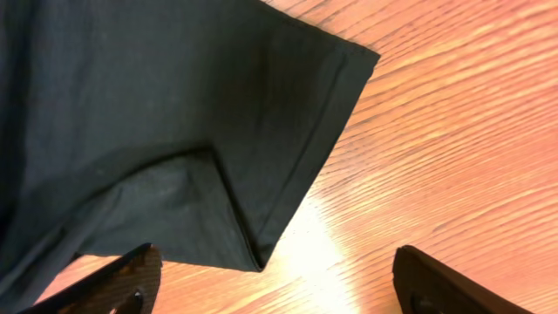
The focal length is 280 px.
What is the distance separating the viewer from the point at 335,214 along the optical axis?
0.851 ft

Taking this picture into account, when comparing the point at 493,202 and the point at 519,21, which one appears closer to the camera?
the point at 519,21

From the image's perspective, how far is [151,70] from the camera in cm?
20.1

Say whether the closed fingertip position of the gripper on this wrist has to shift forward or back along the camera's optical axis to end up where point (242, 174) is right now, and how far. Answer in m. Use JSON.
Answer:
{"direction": "forward", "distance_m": 0.143}

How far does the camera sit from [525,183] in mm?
254

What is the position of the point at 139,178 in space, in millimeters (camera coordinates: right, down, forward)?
(-116, 19, 237)

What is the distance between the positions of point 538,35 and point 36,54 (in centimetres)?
35.4

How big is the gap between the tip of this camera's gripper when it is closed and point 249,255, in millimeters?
186

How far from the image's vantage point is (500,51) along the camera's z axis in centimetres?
20.5

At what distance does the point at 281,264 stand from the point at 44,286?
229 millimetres

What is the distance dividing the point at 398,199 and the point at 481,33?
0.143m

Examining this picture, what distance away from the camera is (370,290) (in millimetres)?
305

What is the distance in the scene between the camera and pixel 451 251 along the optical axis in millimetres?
286

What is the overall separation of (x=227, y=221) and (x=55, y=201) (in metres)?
0.149

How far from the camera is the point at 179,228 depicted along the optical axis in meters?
0.256

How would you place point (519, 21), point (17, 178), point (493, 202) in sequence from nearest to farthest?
point (519, 21) → point (17, 178) → point (493, 202)

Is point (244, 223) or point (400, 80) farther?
point (244, 223)

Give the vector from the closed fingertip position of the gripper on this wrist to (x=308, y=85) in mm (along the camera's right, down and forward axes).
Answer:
(24, -87, 114)

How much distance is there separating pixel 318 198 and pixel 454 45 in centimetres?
15.6

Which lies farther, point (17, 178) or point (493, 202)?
point (493, 202)

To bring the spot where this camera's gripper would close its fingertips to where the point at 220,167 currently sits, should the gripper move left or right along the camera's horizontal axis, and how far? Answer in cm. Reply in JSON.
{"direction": "left", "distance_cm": 4.6}

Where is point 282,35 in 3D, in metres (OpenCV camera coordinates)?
(0.004, -0.083, 0.194)

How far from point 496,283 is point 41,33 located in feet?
1.551

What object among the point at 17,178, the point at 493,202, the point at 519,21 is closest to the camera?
the point at 519,21

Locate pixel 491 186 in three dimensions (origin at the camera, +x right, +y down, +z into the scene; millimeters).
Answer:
(195, 28, 254)

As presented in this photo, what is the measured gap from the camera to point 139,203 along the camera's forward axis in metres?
0.248

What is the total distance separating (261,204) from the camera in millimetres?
250
